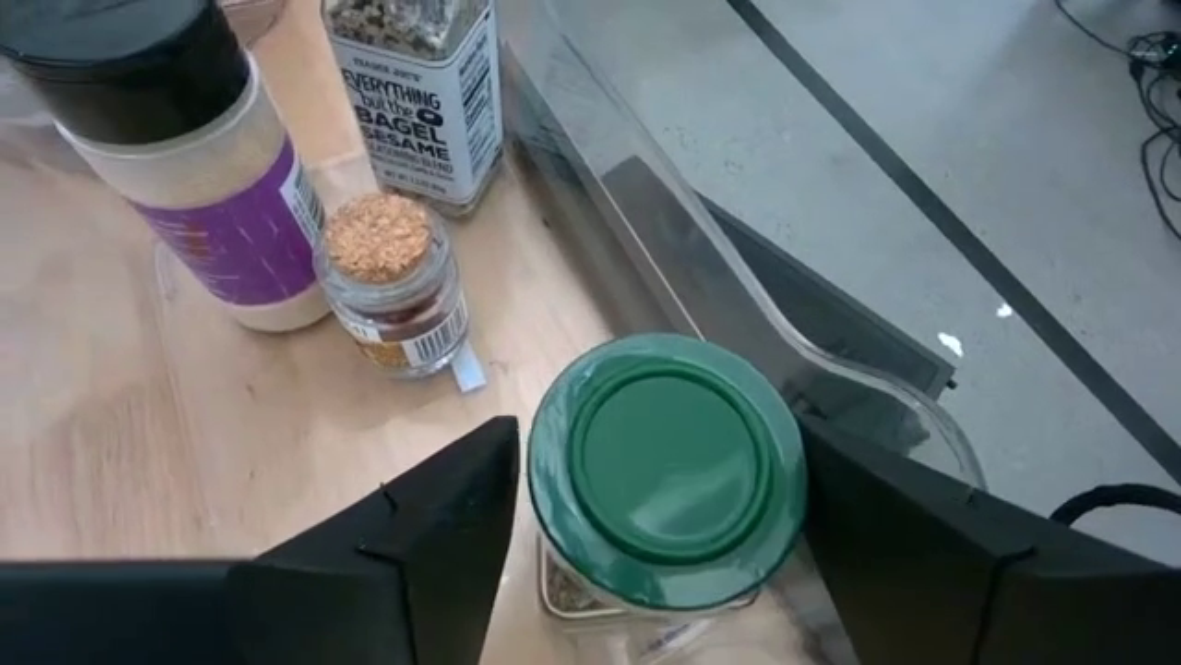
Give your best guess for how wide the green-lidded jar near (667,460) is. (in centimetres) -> 4.2 cm.
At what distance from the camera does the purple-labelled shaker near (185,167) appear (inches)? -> 5.7 in.
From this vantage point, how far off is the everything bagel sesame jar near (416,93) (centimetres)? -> 18.9 cm.
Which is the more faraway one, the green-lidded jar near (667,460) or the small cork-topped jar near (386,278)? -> The small cork-topped jar.
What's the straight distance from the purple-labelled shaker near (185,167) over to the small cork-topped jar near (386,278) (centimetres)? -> 5.5 cm.
